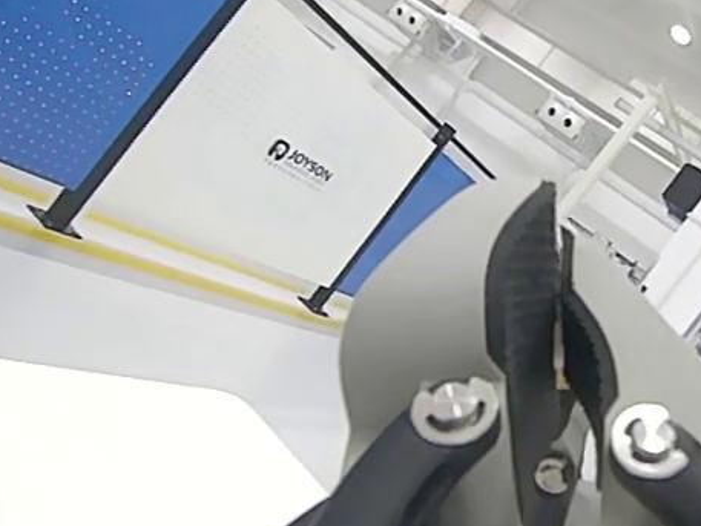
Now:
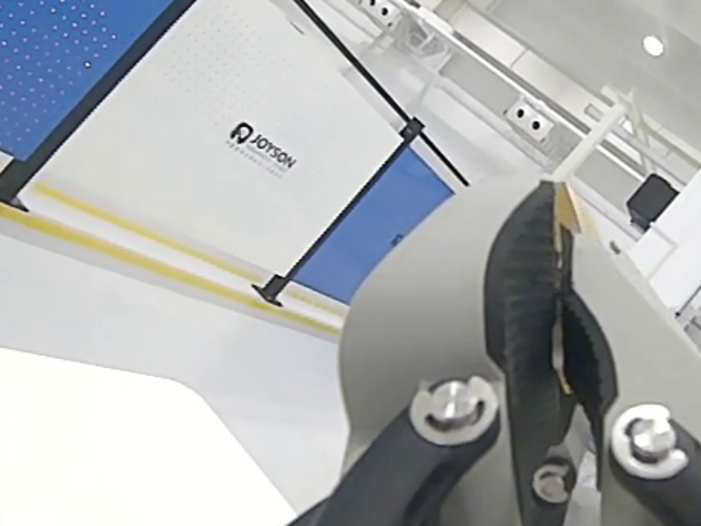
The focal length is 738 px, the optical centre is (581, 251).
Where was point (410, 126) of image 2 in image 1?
[442, 132]
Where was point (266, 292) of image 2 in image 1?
[311, 303]
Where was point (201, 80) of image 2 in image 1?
[238, 100]
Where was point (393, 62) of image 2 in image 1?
[423, 69]
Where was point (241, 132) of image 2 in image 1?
[278, 149]
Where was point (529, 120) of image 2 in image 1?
[561, 118]
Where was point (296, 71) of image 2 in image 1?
[328, 85]
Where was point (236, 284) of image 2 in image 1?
[283, 297]
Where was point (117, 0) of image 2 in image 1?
[153, 29]
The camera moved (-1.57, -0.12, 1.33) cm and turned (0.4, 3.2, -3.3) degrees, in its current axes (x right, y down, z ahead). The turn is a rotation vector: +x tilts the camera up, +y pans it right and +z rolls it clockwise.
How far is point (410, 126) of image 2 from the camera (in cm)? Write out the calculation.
Match in image 1: (442, 132)
Lens distortion: small
Corrected for the turn = (442, 132) rotated by (-0.4, -3.2, 3.3) degrees = (406, 127)
Disparity in x = 406 - 410 = -4 px, too small to triangulate
Depth by eye: about 371.6 cm
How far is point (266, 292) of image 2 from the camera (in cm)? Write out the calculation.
Match in image 1: (311, 303)
Lens distortion: small
Corrected for the turn = (311, 303) rotated by (-0.4, -3.2, 3.3) degrees = (260, 292)
Disparity in x = 260 - 266 = -6 px, too small to triangulate
Depth by eye: about 355.2 cm
